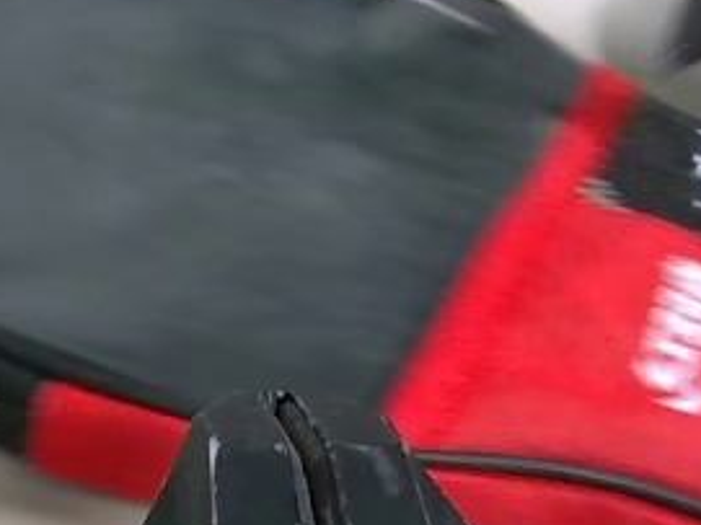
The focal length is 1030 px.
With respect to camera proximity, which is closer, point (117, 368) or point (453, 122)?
point (117, 368)

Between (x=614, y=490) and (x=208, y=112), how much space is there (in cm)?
11.6

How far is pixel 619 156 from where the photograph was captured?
0.755ft

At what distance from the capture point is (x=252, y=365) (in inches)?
6.80

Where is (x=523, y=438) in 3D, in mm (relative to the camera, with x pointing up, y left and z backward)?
(-28, -27, -166)

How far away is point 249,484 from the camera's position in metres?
0.07

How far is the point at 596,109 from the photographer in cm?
23.8

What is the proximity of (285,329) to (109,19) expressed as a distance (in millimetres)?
99

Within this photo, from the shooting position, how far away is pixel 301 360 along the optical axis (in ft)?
0.58

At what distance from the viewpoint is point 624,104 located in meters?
0.24

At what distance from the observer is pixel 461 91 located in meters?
0.24

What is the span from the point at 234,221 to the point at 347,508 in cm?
13.6

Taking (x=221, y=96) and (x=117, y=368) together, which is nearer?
(x=117, y=368)

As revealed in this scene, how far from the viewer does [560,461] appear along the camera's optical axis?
0.538ft

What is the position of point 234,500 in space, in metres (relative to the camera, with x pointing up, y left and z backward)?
(-0.016, 0.008, -0.070)

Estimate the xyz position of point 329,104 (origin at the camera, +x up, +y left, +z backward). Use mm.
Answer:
(35, 5, -233)

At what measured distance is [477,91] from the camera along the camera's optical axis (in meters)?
0.24

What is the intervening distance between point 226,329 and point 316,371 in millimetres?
18

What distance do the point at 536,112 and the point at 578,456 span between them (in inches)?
3.74

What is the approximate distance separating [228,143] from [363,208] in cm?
3.3
